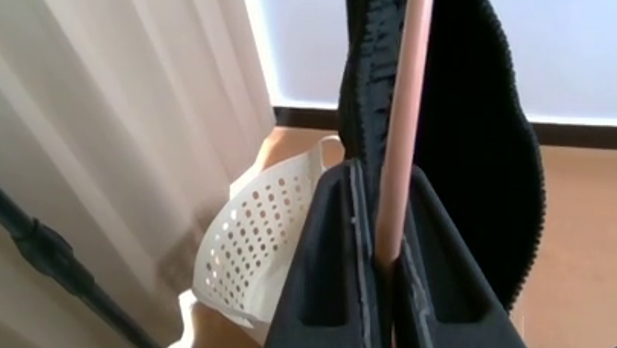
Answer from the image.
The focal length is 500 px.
The point at (159, 249) closer than 50cm to the lens? No.
The point at (250, 202) closer than 200cm to the lens? Yes.
The point at (282, 32) closer than 60cm to the lens? No.
The point at (89, 86) closer than 40cm to the lens? No.
The point at (182, 197) closer than 70cm to the lens? No.
The point at (575, 331) closer than 200cm to the lens? Yes.
What's the depth to the point at (128, 234)? About 105.0cm.
